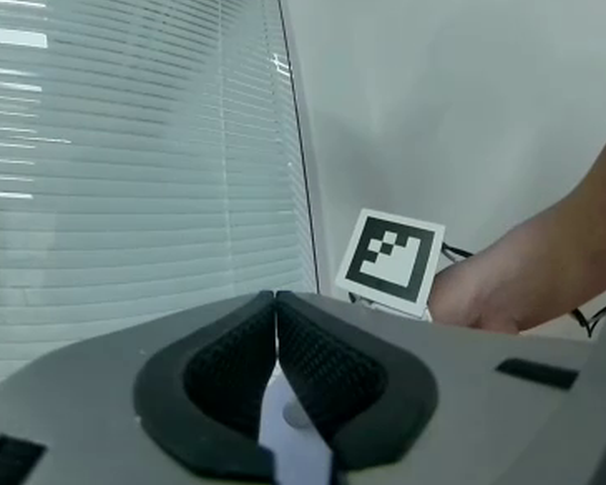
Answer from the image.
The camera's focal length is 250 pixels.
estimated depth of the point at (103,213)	10.7 in.
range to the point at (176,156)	13.2 in.
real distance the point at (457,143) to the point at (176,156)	23.2 in.
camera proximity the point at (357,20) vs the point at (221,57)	The point at (221,57).
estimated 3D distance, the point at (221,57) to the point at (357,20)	19.4 in.
